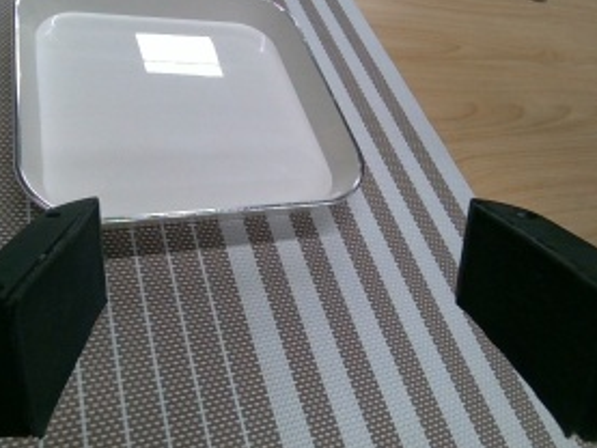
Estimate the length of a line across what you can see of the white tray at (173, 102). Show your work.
Real size ≈ 15.2 cm
Edge pixels: (16, 99), (332, 99)
Size in pixels = 332 - 16 = 316 px
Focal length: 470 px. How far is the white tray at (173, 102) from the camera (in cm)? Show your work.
Distance from the camera = focal length * real size / size in pixels = 470 * 15.2 / 316 = 22.6 cm
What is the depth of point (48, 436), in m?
0.143
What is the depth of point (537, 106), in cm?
33.1
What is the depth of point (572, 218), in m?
0.272
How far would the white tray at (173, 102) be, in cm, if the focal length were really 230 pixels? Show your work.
Distance from the camera = focal length * real size / size in pixels = 230 * 15.2 / 316 = 11.1 cm
